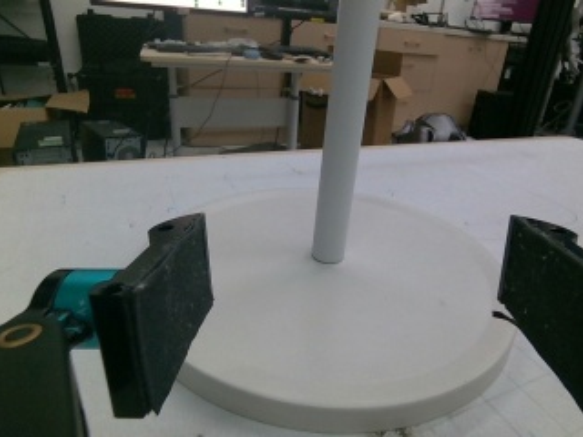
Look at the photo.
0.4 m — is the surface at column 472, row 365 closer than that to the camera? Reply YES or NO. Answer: YES
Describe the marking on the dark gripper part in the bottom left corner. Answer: A brass-coloured ring
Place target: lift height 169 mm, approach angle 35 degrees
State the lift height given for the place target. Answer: 169 mm
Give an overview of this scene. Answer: Two black gripper fingers frame a white post standing on a flat round base on a light tabletop. Behind it is a cluttered workspace with another table, cardboard boxes, cabinets and screens.
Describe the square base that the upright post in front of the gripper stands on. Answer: The base is actually round, not square, and it is a flat white disc.
